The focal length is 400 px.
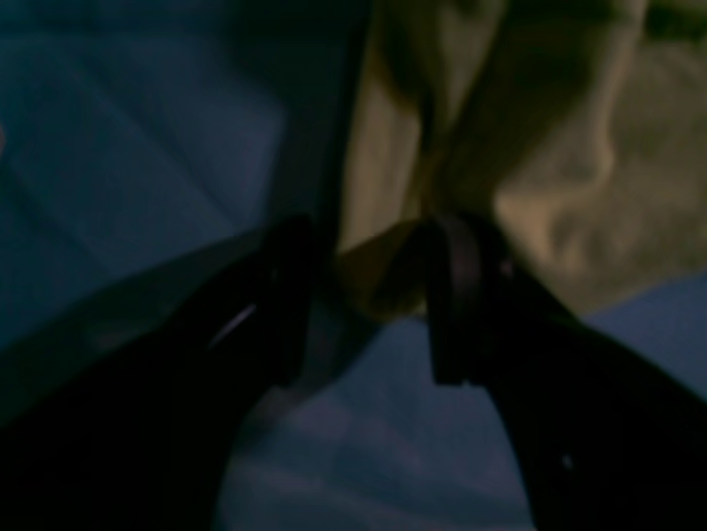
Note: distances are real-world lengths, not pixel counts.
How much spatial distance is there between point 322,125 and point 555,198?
70 millimetres

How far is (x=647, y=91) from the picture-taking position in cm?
11.0

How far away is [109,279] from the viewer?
0.12 m

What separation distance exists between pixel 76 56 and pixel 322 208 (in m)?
0.07

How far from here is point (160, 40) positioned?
0.10 metres

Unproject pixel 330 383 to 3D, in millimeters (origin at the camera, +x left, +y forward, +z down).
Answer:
(7, 131, 38)

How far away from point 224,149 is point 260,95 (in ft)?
0.06

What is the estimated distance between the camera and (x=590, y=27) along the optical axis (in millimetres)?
101

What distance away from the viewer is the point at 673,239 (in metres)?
0.12

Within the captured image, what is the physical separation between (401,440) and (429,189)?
86 mm

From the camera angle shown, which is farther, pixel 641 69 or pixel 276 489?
pixel 276 489

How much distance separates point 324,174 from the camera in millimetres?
113

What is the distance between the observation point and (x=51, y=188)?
112 millimetres

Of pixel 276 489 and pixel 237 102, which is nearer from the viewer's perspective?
pixel 237 102

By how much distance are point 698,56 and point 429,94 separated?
3.17 inches

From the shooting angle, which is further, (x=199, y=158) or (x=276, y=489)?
(x=276, y=489)

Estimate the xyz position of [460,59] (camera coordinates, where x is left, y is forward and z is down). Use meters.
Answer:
(-0.028, 0.103, -0.054)

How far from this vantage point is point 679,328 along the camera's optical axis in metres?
0.13

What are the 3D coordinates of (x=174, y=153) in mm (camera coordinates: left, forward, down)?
(48, 111, -30)

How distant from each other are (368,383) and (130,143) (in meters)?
0.10

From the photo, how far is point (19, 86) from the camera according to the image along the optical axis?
10.6cm
